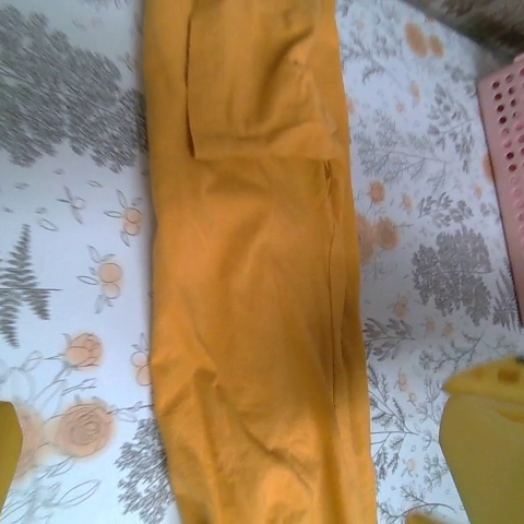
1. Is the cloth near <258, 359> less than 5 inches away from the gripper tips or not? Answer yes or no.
No
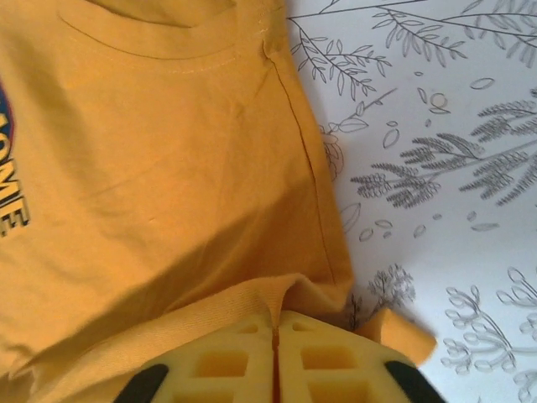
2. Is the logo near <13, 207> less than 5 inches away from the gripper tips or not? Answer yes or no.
No
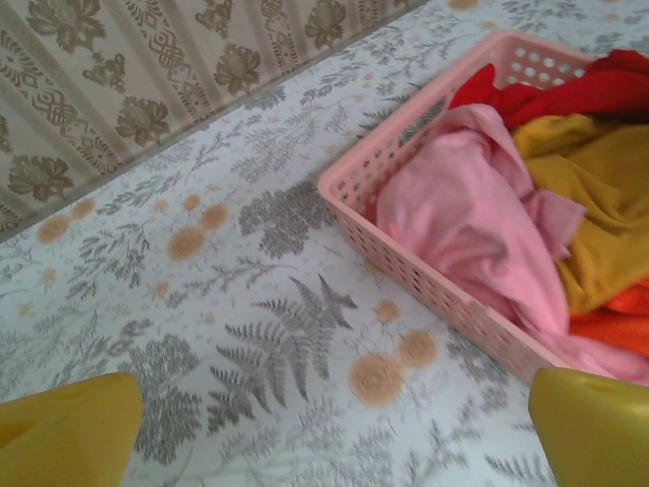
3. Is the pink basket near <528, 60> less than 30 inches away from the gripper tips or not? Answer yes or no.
Yes
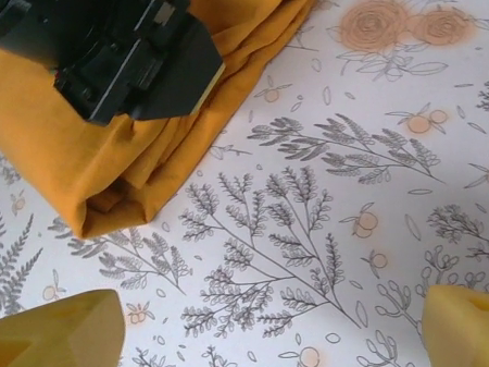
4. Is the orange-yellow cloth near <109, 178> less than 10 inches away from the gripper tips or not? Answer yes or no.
Yes
